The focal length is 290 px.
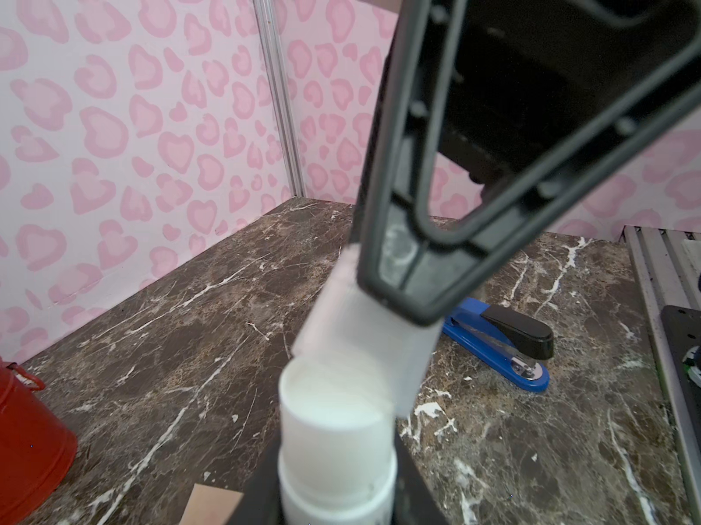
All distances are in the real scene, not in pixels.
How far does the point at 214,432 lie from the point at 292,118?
2.315 ft

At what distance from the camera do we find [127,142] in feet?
1.613

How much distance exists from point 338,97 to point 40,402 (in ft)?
2.293

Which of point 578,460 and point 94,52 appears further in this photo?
point 94,52

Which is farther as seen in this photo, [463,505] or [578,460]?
[578,460]

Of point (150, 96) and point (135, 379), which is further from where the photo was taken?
point (150, 96)

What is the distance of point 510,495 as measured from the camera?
0.237 m

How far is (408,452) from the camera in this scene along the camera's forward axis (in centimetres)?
7.5

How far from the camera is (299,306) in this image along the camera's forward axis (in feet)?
1.448

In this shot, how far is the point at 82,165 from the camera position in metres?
0.445

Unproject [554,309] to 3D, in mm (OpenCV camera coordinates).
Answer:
(258, 56, 391)

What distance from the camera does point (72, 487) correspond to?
0.260m

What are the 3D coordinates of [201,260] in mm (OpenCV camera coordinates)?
(-303, -3, 579)

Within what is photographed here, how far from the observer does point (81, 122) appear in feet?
1.430

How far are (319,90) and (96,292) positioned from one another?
1.993 feet

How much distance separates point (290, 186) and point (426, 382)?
0.669 m

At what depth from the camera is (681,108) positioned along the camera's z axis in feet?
0.162
